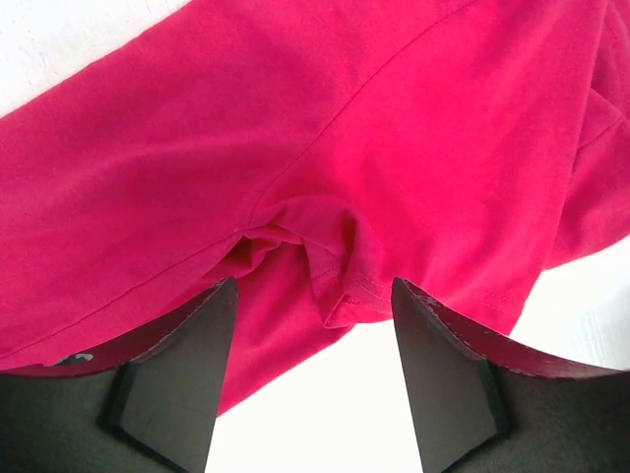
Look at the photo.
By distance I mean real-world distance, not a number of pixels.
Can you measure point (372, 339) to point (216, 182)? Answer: Roughly 12.6 cm.
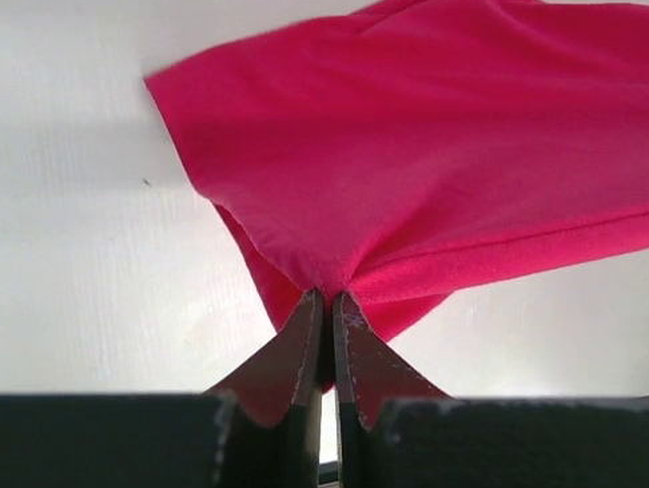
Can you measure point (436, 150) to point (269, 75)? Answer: Roughly 13.4 cm.
